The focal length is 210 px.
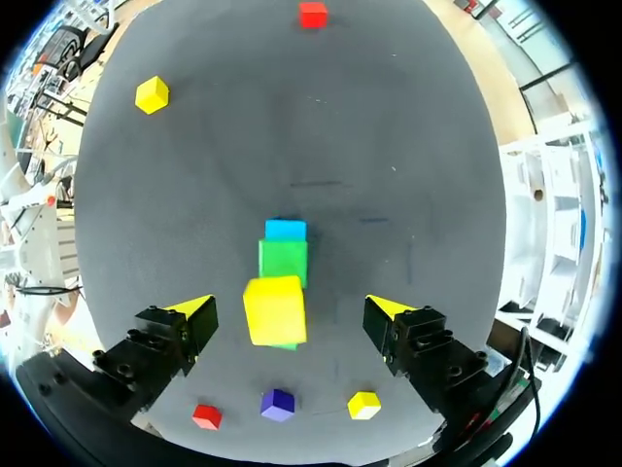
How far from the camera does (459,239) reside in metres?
0.188

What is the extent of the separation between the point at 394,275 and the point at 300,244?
11.9 cm

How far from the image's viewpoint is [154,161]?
17.6 cm

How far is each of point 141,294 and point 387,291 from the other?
0.912ft

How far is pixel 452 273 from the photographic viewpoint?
7.48 inches

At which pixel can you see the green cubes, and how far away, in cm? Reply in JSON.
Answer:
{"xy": [284, 262], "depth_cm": 12.7}

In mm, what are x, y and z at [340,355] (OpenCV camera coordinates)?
(47, 142, 191)

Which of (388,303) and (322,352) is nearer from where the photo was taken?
(388,303)

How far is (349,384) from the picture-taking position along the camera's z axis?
0.195 meters

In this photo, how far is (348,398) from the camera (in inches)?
7.72

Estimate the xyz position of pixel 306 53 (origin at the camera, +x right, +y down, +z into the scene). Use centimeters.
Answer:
(1.0, -19.7, 17.3)

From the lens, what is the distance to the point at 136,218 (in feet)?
0.585

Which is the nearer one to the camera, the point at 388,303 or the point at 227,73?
the point at 388,303

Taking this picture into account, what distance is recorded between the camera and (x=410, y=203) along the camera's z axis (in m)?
0.185

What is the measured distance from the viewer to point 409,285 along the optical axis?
189 mm

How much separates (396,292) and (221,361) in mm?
210

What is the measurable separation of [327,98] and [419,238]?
0.563 ft

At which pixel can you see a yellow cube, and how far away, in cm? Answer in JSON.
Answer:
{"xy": [274, 309], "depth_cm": 9.7}

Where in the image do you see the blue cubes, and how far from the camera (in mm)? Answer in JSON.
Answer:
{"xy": [286, 230], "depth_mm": 154}
